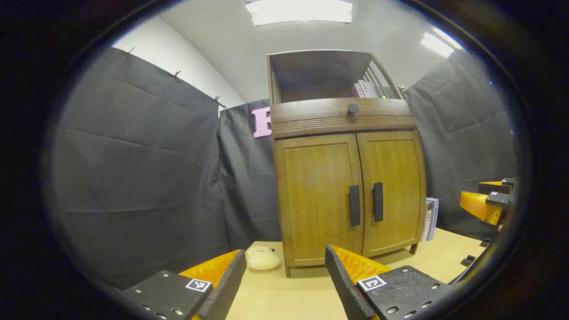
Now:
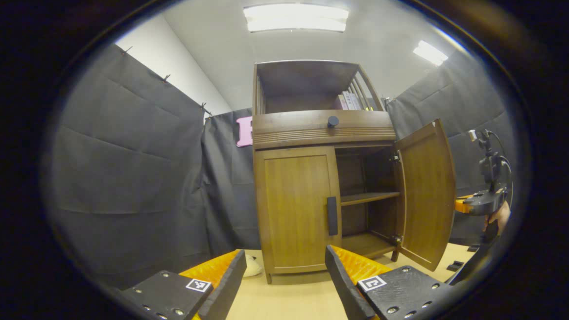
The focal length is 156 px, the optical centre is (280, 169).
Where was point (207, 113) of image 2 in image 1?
[221, 106]
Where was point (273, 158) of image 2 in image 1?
[293, 146]
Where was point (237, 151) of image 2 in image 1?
[254, 142]
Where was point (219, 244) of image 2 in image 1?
[238, 237]
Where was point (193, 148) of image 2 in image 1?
[210, 142]
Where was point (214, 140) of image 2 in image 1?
[230, 133]
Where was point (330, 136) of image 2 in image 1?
[351, 124]
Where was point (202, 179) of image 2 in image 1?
[220, 171]
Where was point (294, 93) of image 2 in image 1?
[309, 83]
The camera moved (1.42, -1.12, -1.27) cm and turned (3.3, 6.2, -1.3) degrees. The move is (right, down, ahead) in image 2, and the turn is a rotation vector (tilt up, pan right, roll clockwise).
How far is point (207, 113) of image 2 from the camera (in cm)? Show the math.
Same point in image 1: (221, 106)
Lens distortion: too large to triangulate
Depth by eye ≈ 160.1 cm
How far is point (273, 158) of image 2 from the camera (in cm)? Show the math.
Same point in image 1: (293, 146)
Lens distortion: small
Without the rotation = (293, 146) rotated by (-3.3, -6.2, 1.3) degrees = (276, 155)
Shift in x = 276 - 273 = 3 px, too small to triangulate
Depth by eye ≈ 54.8 cm
